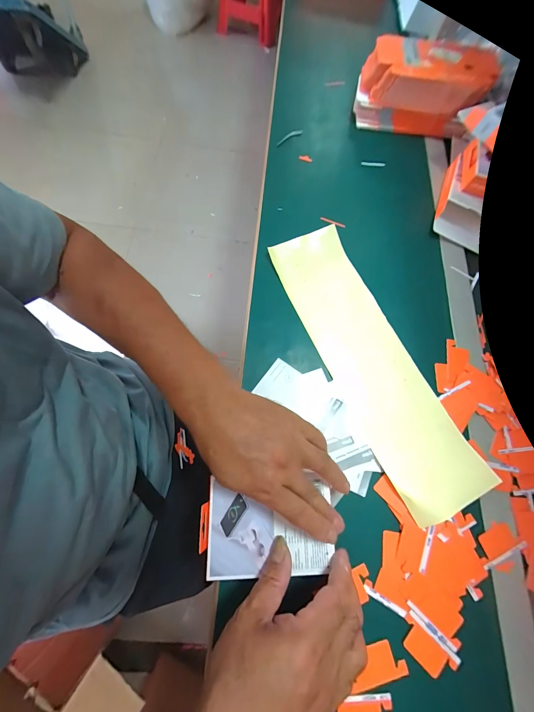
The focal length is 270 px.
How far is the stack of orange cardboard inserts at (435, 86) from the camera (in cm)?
45.8
